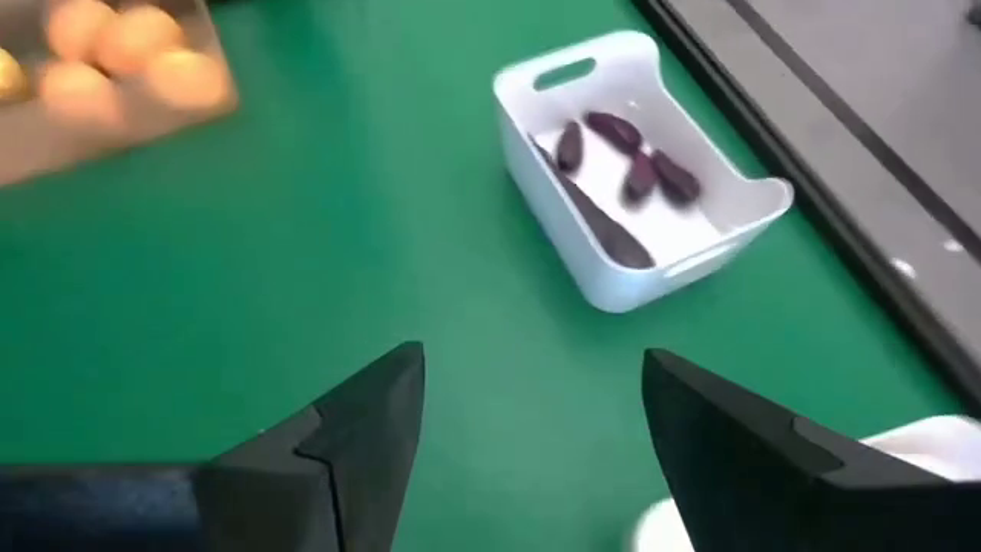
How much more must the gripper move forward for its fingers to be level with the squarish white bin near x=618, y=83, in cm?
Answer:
35.7 cm from the fingertips.
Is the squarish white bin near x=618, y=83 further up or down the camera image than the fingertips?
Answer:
The squarish white bin near x=618, y=83 is further up in the camera image.
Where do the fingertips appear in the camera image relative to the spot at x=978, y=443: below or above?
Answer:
The fingertips appear above the spot at x=978, y=443 in the camera image.
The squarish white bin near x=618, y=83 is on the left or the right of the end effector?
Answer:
Pretty sure it's right.
